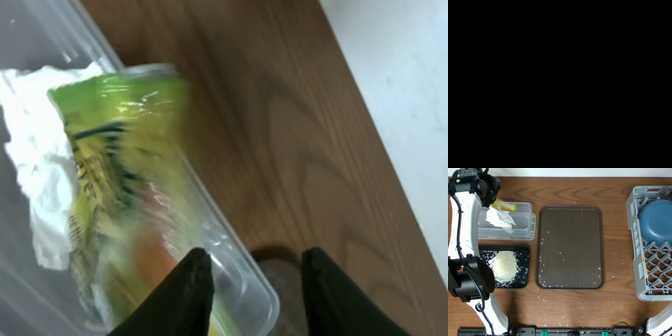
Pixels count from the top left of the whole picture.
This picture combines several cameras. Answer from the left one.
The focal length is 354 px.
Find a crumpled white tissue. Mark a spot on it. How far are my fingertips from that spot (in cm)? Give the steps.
Where the fingertips would meet: at (249, 265), depth ≈ 9.5 cm
Crumpled white tissue: at (28, 151), depth ≈ 22.0 cm
Ahead = object depth - fingertip depth = 22.0 - 9.5 = 12.5 cm
Right of the fingertips ≈ -14.0 cm
Down from the fingertips ≈ -2.7 cm
Total distance = √(ahead² + right² + down²) = √(12.5² + (-14.0)² + (-2.7)²) = 19.0 cm
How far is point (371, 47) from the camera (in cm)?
33.9
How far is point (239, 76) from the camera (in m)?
0.319
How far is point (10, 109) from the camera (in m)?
0.222
